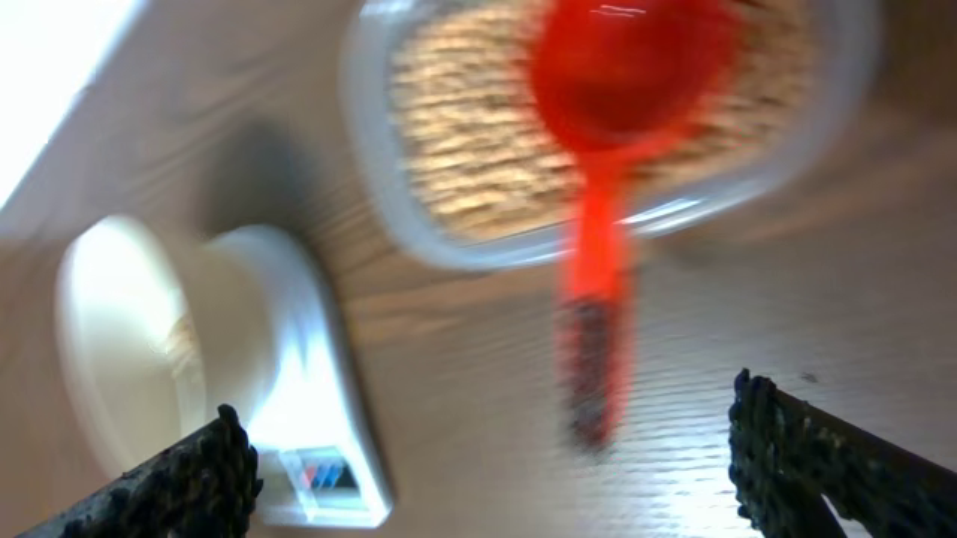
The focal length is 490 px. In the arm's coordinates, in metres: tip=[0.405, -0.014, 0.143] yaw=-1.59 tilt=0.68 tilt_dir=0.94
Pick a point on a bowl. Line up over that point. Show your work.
Bowl: at (112, 336)
Going straight down, the gripper lands at: (597, 366)
Error right in the picture ~ -0.359 m
Error up in the picture ~ -0.034 m (measured in the arm's xy plane; from this camera angle, the point appears above the landing spot)
Picture right, in the arm's axes = (cos(yaw), sin(yaw)) = (cos(-1.59), sin(-1.59)) = (-0.019, -1.000)
Picture up, in the arm's axes = (-sin(yaw), cos(yaw)) = (1.000, -0.019)
Move = error right * picture right + error up * picture up = -0.359 * (-0.019, -1.000) + (-0.034) * (1.000, -0.019) = (-0.027, 0.360) m
New position = tip + move = (0.405, -0.014) + (-0.027, 0.360) = (0.378, 0.346) m
Length of the move = sqrt((-0.027)**2 + 0.360**2) = 0.361 m
Lined up before moving (within 0.02 m)? 0.361 >= 0.02, so no
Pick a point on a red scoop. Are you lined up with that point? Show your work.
Red scoop: at (621, 81)
Going straight down, the gripper lands at: (597, 366)
Error right in the picture ~ 0.001 m
Error up in the picture ~ 0.092 m
Picture right, in the arm's axes = (cos(yaw), sin(yaw)) = (cos(-1.59), sin(-1.59)) = (-0.019, -1.000)
Picture up, in the arm's axes = (-sin(yaw), cos(yaw)) = (1.000, -0.019)
Move = error right * picture right + error up * picture up = 0.001 * (-0.019, -1.000) + 0.092 * (1.000, -0.019) = (0.092, -0.003) m
New position = tip + move = (0.405, -0.014) + (0.092, -0.003) = (0.497, -0.017) m
Length of the move = sqrt(0.092**2 + (-0.003)**2) = 0.092 m
Lined up (within 0.02 m)? 0.092 >= 0.02, so no
